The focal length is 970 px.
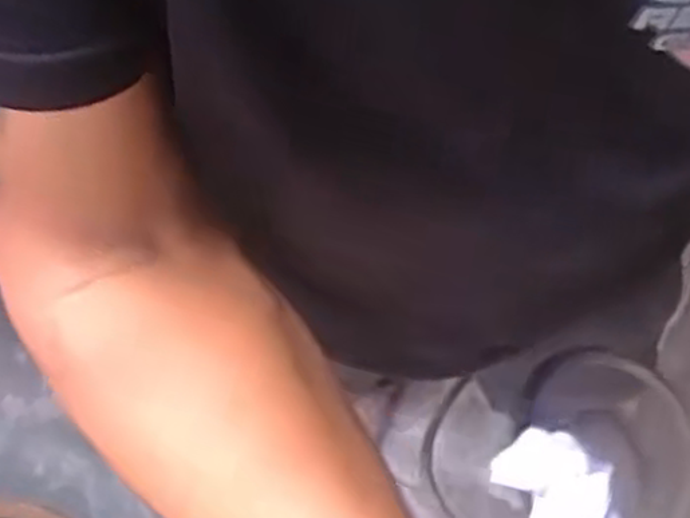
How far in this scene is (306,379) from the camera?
0.353m

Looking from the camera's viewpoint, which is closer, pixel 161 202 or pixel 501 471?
pixel 161 202

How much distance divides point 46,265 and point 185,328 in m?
0.052

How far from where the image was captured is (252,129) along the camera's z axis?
291mm

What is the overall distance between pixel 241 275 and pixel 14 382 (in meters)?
1.144

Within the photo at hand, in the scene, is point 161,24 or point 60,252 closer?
point 161,24

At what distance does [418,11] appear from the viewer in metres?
0.247

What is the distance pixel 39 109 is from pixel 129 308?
0.084 m

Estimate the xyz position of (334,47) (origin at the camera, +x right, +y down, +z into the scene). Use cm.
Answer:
(-0.3, -5.6, 25.6)

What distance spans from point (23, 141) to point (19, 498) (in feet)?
3.293

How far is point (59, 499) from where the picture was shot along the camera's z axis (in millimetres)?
1190

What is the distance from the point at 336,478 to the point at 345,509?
11 millimetres

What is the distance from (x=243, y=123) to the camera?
0.952ft

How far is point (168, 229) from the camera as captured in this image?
350 millimetres

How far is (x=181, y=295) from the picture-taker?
348 mm

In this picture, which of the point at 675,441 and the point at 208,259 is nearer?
the point at 208,259

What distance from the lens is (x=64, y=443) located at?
125.4 cm

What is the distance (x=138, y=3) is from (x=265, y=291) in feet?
0.474

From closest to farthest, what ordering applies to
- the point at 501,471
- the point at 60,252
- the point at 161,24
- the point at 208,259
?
the point at 161,24, the point at 60,252, the point at 208,259, the point at 501,471

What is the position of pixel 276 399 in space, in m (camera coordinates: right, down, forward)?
(-0.024, 0.049, 0.342)

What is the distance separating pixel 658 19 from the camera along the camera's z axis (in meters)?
0.261

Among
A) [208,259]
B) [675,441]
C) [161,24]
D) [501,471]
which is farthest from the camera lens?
[675,441]

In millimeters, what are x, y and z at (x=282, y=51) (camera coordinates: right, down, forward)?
(-16, -55, 256)
